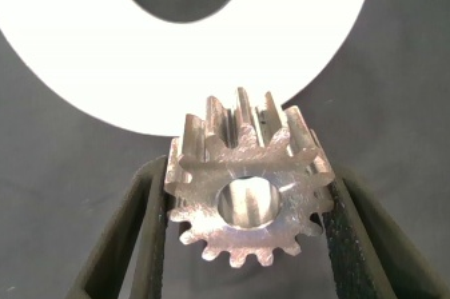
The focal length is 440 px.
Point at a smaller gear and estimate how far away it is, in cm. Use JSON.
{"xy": [245, 192], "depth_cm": 11.3}
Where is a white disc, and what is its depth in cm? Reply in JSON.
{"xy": [47, 42], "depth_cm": 15.8}
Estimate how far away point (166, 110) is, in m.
0.17
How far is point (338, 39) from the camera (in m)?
0.17
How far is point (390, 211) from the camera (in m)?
0.21
